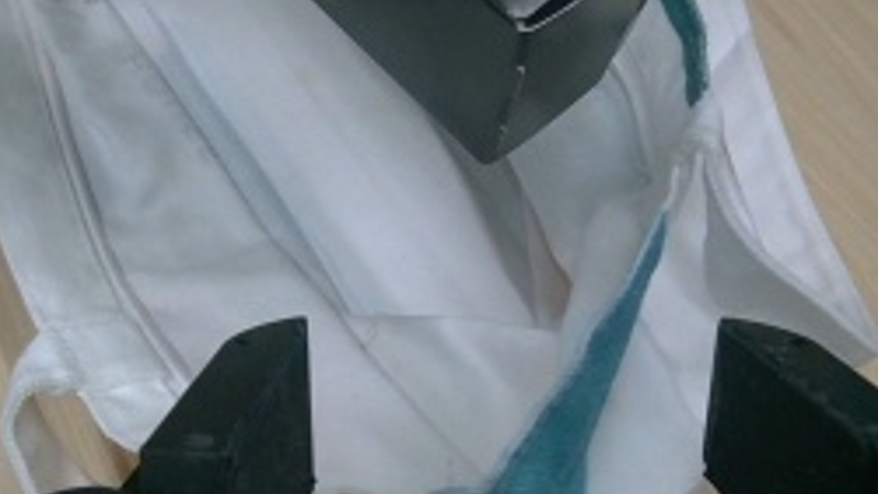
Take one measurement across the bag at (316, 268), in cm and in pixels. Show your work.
True size: about 27.7 cm
Endpoints: (37, 315), (803, 187)
Apparent size = sqrt((803 - 37)^2 + (315 - 187)^2) = 777 px
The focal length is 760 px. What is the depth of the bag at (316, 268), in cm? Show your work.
Depth = focal length * true size / apparent size = 760 * 27.7 / 777 = 27.1 cm
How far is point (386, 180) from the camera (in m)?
0.289
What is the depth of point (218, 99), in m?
0.296
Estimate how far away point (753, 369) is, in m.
0.091
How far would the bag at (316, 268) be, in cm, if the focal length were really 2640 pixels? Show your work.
Depth = focal length * true size / apparent size = 2640 * 27.7 / 777 = 94.1 cm
